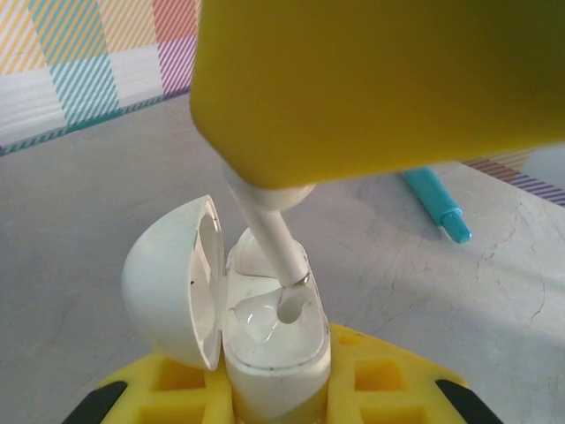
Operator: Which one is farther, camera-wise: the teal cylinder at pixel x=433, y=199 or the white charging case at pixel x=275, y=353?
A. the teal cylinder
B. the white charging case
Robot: A
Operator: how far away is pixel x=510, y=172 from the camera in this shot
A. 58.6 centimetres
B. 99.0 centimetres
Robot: A
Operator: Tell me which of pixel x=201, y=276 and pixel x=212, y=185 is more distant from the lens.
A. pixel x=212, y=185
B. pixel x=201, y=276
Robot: A
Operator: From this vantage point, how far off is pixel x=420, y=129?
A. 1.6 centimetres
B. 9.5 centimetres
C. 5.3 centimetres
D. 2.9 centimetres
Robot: D
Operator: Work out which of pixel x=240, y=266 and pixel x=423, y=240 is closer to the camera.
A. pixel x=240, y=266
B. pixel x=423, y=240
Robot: A
